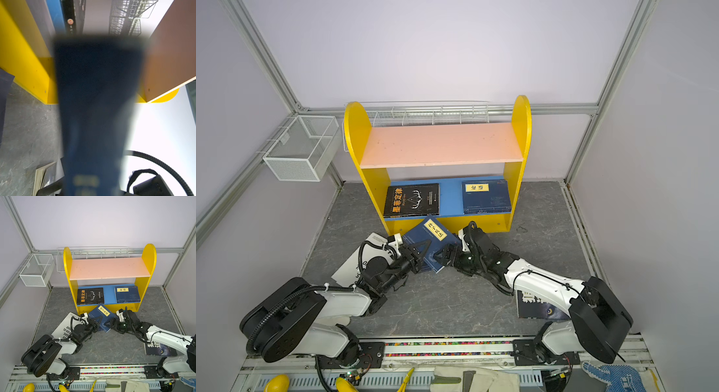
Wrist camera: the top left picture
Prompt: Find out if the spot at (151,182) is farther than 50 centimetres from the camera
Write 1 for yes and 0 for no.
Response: 0

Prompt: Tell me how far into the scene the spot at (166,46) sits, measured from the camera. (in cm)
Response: Approx. 33.9 centimetres

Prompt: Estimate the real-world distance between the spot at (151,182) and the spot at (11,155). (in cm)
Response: Approx. 28.8 centimetres

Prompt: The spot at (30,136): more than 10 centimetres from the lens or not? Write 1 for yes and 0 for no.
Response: 1

